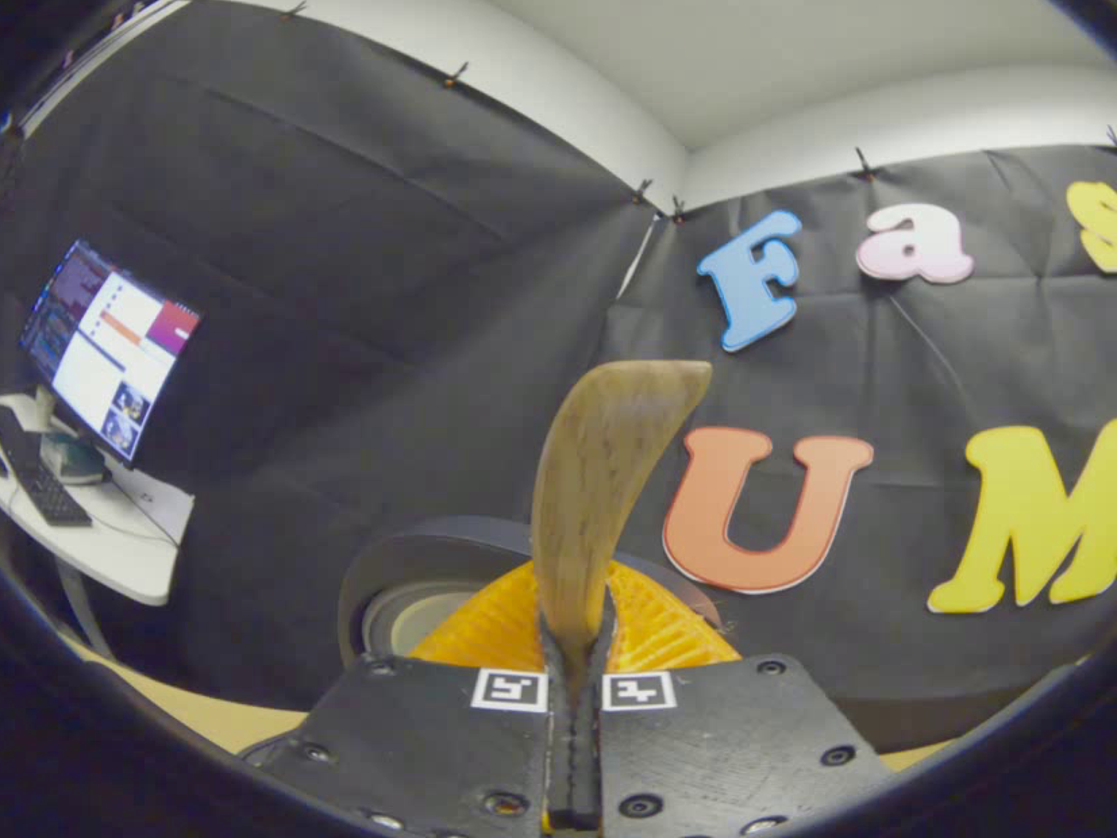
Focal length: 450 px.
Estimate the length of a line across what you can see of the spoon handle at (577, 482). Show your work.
Real span ≈ 2.4 cm
Endpoints: (537, 464), (632, 507)
Span in pixels = sqrt((632 - 537)^2 + (507 - 464)^2) = 104 px
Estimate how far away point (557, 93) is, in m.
1.500
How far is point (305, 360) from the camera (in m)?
0.959
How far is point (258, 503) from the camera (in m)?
0.803
